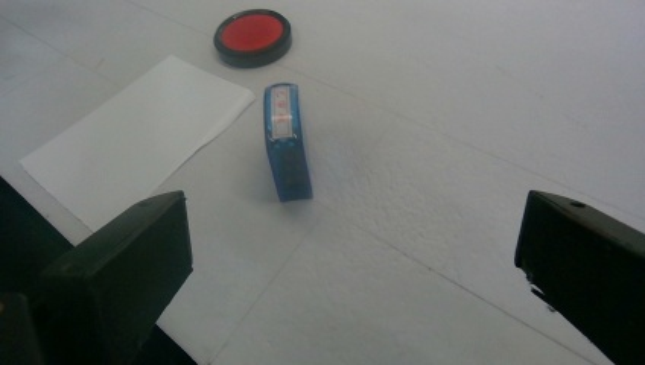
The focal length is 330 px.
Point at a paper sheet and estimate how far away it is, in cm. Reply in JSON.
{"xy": [101, 166], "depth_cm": 24.0}
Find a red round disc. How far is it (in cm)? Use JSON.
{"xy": [254, 31], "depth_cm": 29.2}
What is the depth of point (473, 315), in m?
0.168
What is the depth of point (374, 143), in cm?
23.1
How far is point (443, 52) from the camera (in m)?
0.276
